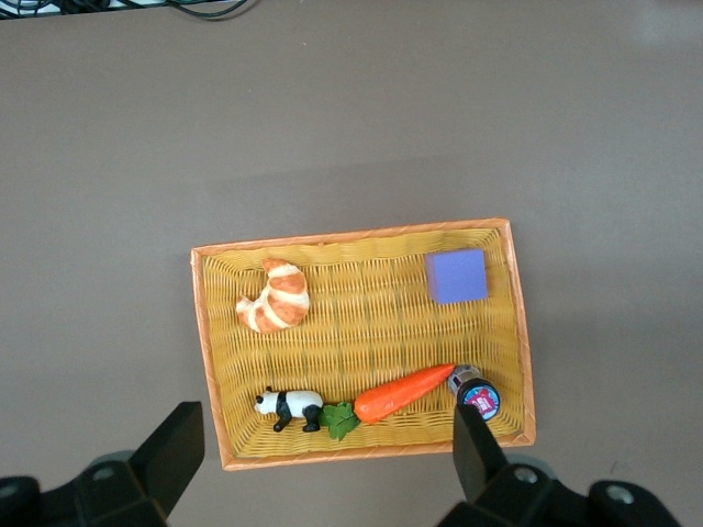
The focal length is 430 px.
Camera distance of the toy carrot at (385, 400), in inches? Roughly 21.7 inches from the viewpoint.
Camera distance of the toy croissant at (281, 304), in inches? Roughly 21.0 inches from the viewpoint.
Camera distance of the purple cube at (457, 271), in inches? Roughly 20.2 inches from the viewpoint.
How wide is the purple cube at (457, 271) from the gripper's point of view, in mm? It's about 70 millimeters across.
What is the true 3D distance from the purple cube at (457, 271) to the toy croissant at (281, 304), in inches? roughly 8.7 inches
